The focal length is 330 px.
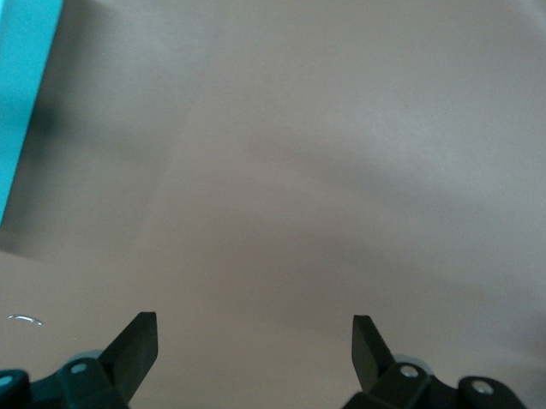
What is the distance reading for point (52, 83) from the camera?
379 millimetres

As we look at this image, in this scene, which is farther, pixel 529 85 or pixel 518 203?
pixel 518 203

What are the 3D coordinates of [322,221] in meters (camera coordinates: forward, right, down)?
(0.464, 0.069, 0.024)

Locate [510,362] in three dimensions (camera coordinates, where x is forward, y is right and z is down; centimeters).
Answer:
(58.4, 42.6, 28.3)

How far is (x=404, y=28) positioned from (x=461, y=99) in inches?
4.70

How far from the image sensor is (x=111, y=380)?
0.113 m

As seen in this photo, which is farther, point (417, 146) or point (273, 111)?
point (417, 146)

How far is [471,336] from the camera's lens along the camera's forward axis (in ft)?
1.825

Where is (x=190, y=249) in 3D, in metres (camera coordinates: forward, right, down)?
(0.460, -0.114, 0.063)

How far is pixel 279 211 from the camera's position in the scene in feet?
1.487

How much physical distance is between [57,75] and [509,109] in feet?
1.843

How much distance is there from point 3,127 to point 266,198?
0.320 metres

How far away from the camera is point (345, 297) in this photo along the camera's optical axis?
1.667 feet

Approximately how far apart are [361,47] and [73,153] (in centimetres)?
37.2

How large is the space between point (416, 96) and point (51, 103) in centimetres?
44.1

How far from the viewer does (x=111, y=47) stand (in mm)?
373

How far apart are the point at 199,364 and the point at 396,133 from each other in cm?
45.6

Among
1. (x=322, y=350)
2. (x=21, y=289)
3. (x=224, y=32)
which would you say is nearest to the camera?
(x=224, y=32)

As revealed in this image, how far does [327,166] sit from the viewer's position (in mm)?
439

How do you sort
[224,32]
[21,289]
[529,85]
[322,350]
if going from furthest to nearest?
[322,350] > [21,289] > [529,85] > [224,32]

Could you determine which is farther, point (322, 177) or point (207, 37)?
point (322, 177)

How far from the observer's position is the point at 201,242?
45.8cm

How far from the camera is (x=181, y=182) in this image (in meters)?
0.429
